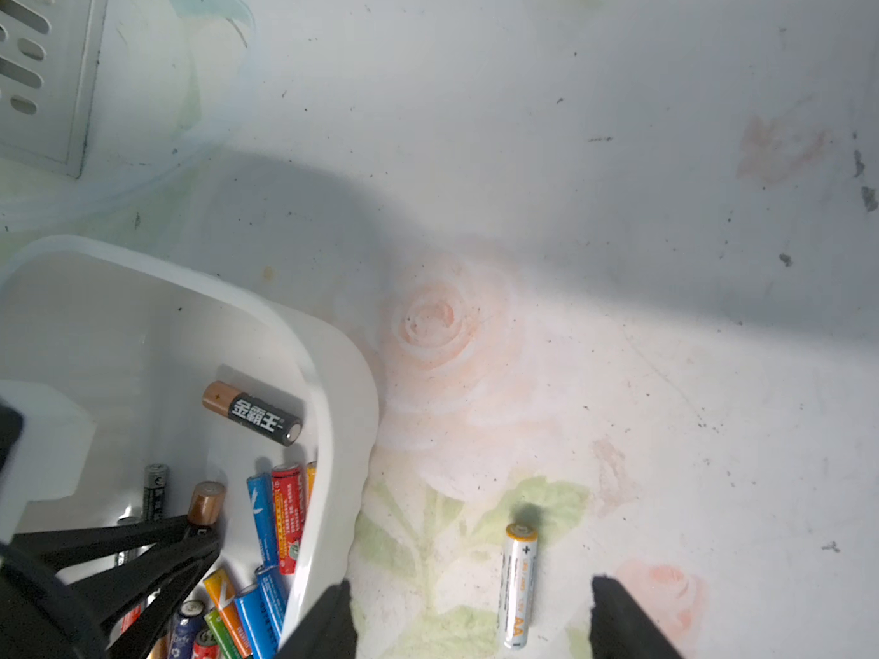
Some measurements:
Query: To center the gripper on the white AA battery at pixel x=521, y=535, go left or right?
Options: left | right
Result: right
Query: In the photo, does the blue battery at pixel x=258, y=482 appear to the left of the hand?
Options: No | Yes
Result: Yes
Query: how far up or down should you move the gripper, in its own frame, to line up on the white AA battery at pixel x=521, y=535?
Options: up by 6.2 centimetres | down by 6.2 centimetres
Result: down by 6.2 centimetres
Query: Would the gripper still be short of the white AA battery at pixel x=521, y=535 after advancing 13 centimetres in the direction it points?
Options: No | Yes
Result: No
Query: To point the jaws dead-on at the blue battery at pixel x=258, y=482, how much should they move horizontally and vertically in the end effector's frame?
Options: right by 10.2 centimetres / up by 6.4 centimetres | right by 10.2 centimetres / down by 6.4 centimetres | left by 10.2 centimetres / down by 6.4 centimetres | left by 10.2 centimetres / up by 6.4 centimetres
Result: left by 10.2 centimetres / down by 6.4 centimetres
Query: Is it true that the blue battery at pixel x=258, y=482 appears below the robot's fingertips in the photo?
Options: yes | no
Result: no
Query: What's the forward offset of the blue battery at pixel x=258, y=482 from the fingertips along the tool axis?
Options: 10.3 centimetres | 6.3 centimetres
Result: 10.3 centimetres
